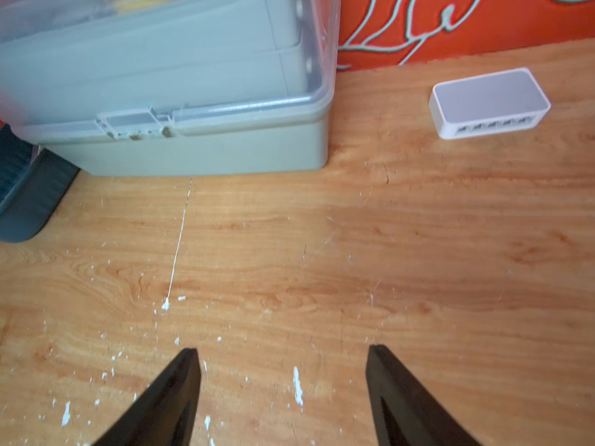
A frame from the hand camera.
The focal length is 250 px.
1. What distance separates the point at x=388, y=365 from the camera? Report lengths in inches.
Roughly 3.4 inches
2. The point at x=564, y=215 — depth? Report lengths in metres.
Roughly 0.255 metres
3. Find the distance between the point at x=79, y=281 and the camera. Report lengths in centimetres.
Roughly 33.4 centimetres
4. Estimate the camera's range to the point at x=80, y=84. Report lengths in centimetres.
Roughly 25.7 centimetres
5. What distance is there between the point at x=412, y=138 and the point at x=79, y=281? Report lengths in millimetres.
Roughly 487 millimetres
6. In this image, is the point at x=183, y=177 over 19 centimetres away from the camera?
Yes
